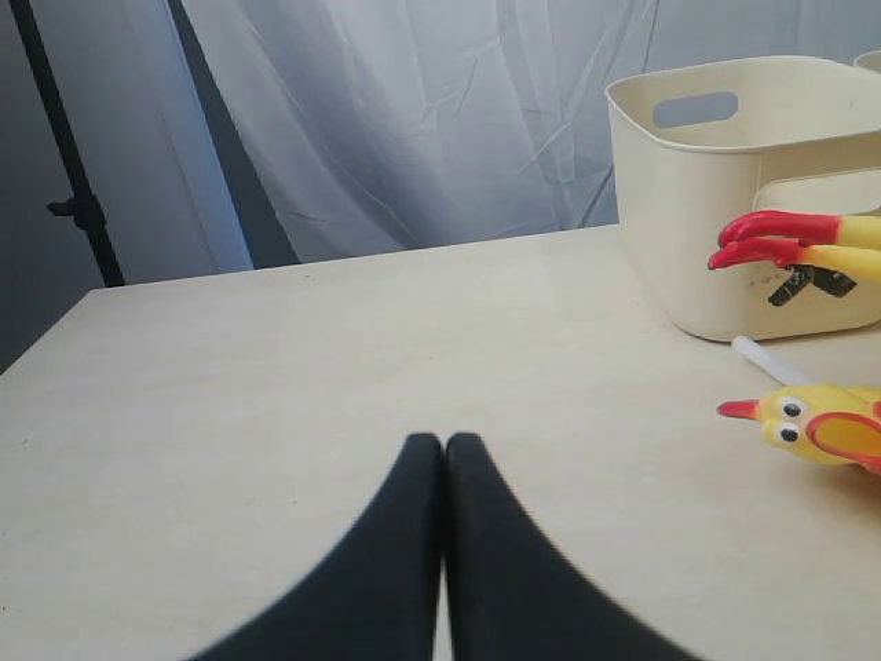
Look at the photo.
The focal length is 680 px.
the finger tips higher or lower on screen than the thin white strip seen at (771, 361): lower
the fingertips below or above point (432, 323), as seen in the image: below
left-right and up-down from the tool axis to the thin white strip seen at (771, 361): right: 21.4 centimetres, down: 12.2 centimetres
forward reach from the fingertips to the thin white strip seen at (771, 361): 30.1 centimetres
